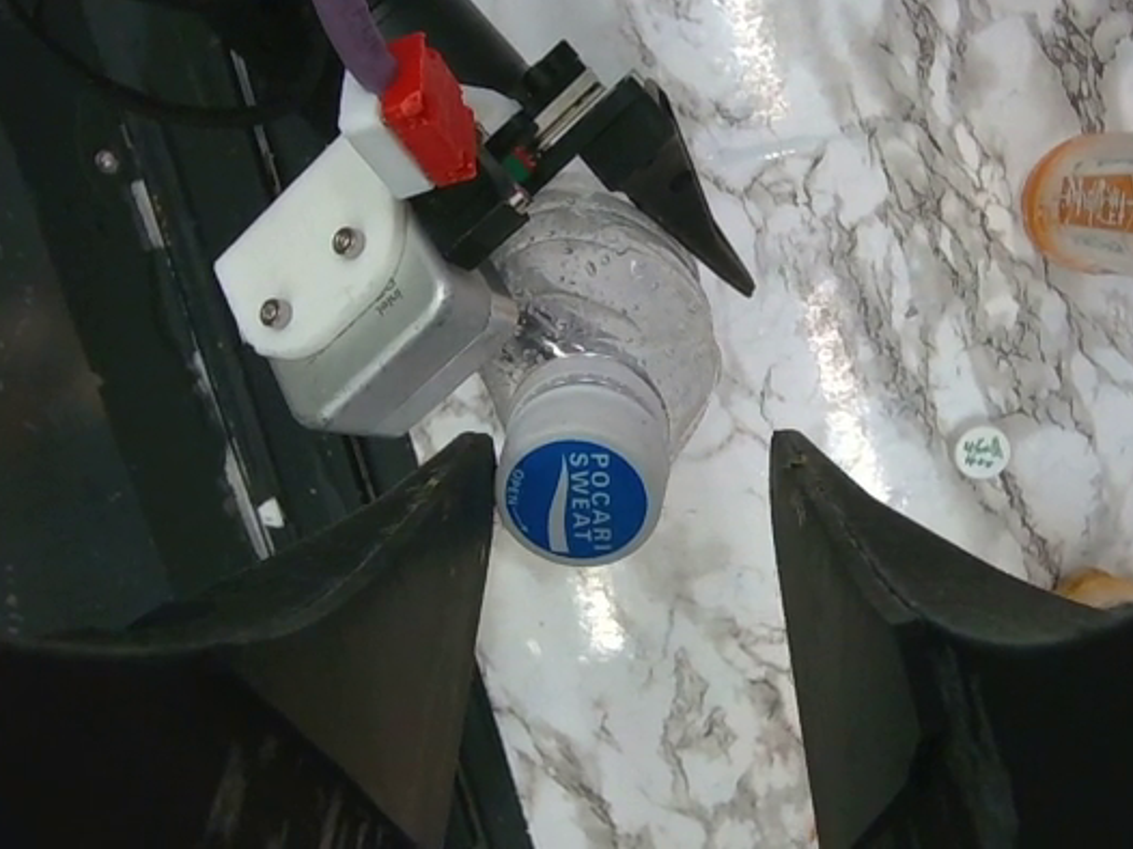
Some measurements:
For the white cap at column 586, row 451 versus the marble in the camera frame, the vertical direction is down.
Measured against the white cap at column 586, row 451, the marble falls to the right in the image.
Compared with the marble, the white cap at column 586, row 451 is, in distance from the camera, closer.
